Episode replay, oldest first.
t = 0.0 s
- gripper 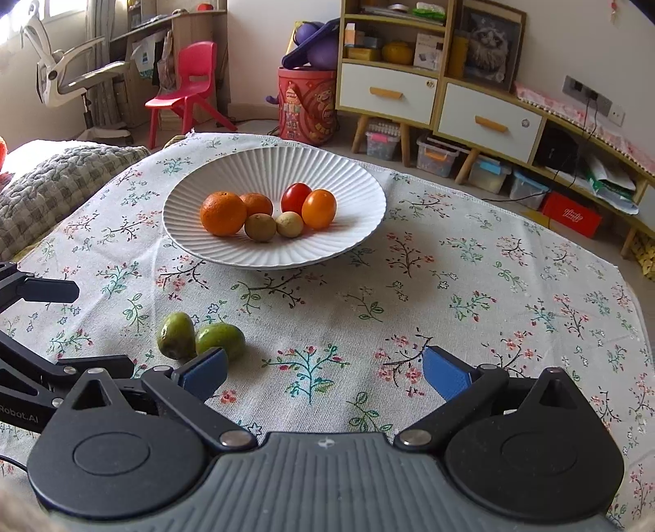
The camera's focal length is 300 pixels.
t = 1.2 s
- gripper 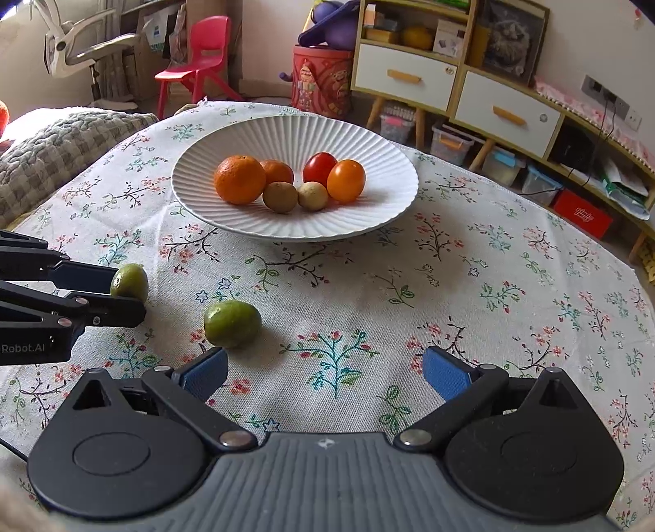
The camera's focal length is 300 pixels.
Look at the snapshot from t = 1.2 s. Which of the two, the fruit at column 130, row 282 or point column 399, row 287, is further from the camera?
Point column 399, row 287.
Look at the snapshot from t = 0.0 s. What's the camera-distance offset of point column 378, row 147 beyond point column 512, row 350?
About 92.7cm.
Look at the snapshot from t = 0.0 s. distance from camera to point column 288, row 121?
About 116.3cm.
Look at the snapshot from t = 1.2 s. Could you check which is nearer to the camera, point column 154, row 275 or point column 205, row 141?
Point column 154, row 275.
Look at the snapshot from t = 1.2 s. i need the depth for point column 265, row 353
About 17.2cm.
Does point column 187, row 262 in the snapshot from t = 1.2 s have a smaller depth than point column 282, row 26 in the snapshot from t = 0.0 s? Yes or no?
Yes.
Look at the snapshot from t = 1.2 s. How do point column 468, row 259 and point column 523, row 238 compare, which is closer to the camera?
Point column 468, row 259.
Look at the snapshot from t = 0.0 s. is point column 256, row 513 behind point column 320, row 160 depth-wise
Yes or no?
No.
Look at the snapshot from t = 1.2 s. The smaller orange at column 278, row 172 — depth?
About 24.1cm.
